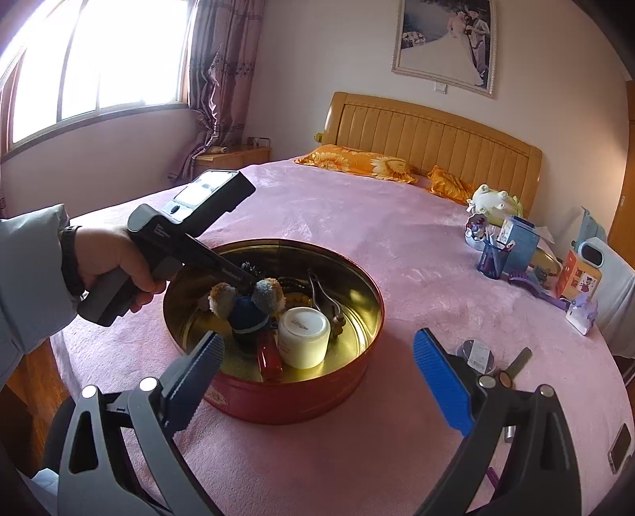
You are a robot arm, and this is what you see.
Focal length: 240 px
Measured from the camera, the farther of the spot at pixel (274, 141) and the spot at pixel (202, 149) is the spot at pixel (274, 141).
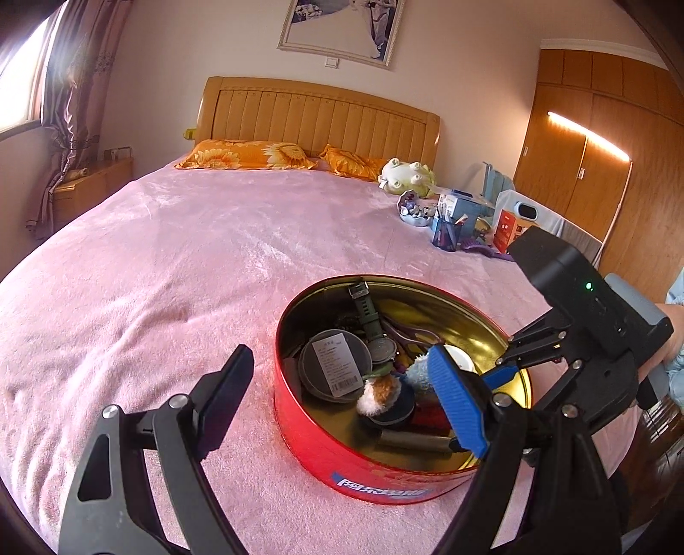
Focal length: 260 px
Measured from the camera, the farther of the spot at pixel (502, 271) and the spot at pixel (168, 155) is the spot at pixel (168, 155).
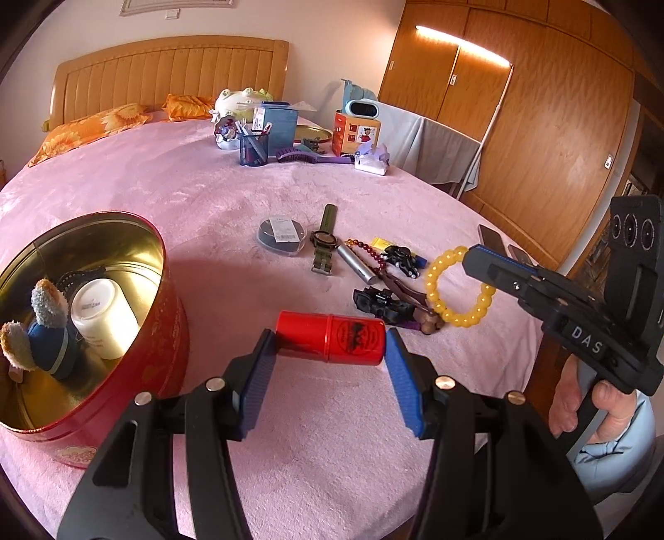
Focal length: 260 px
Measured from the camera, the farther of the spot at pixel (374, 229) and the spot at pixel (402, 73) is the spot at pixel (402, 73).
